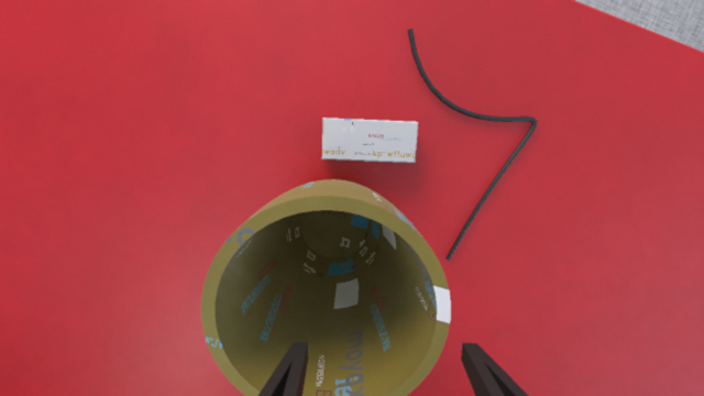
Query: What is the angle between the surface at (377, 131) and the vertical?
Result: approx. 90°
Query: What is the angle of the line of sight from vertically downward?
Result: approx. 12°
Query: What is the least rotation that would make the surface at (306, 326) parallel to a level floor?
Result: approx. 83°
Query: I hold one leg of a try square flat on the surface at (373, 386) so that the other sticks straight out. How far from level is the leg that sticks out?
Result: approx. 1°
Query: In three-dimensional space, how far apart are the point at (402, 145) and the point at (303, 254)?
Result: approx. 10 centimetres
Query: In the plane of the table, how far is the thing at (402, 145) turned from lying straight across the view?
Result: approx. 2°
